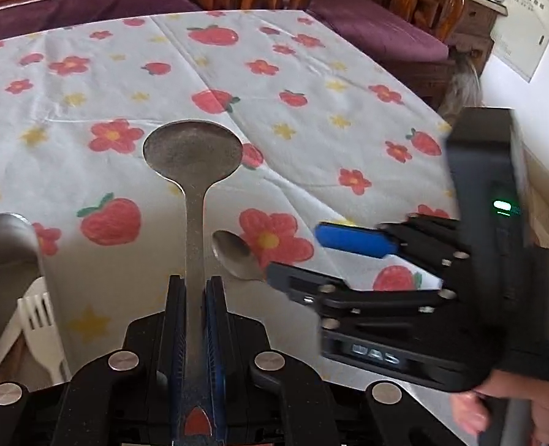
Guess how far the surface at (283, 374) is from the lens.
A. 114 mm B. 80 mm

B

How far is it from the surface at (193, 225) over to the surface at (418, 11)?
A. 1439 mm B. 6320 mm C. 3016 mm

A

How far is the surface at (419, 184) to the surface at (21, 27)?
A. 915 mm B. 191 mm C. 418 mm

A

